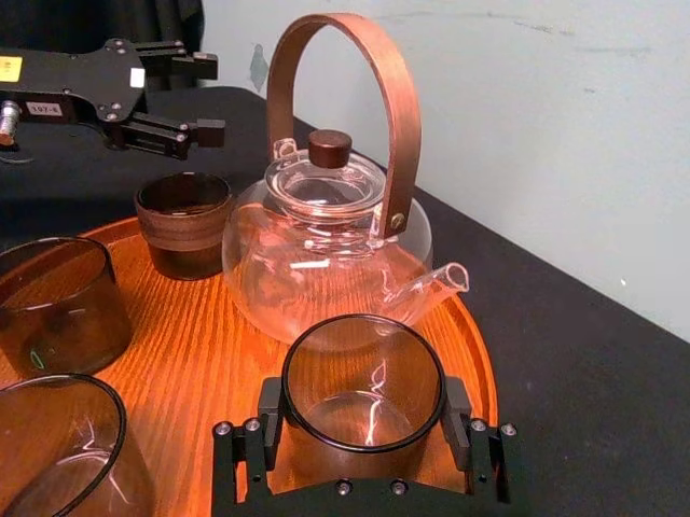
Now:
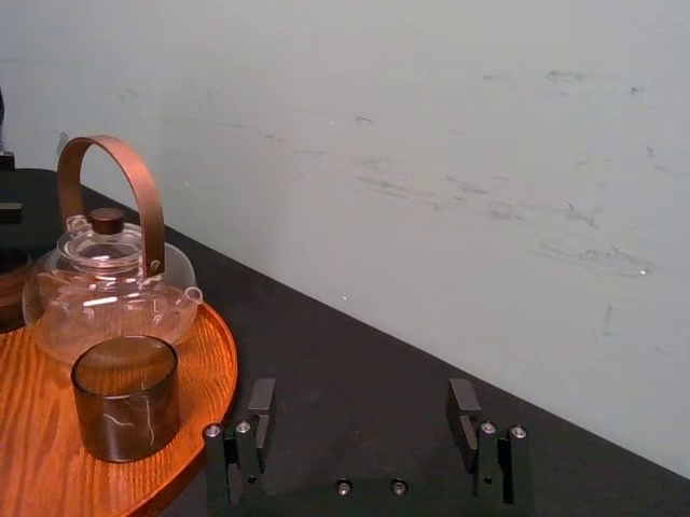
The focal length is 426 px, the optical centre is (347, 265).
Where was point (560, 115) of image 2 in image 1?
out of view
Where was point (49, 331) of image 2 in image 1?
[250, 292]
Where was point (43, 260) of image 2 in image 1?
[246, 196]
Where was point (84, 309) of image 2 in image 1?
[293, 272]
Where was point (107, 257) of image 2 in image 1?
[324, 202]
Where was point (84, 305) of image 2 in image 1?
[293, 267]
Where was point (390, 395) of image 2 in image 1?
out of view
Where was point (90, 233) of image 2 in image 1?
[304, 164]
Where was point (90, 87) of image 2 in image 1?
out of view
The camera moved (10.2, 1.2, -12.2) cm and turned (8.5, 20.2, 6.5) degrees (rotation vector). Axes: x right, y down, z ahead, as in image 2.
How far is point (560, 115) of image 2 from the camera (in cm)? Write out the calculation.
Same point in image 1: out of view, so can't triangulate
Estimated depth ≈ 33.9 cm
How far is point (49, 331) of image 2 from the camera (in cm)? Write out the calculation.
Same point in image 1: (250, 292)
Lens distortion: small
Without the rotation = (250, 292) rotated by (-8.5, -20.2, -6.5) degrees = (74, 390)
Shift in y = 390 - 331 = 59 px
Pixels from centre = 390 - 265 = 125 px
Depth = (focal length * move down - pixels from centre * move ahead) / shift = (426 * 1.2 - 125 * (-12.2)) / 59 = (511.2 - (-1525)) / 59 = 2036.2 / 59 = 34.5 cm
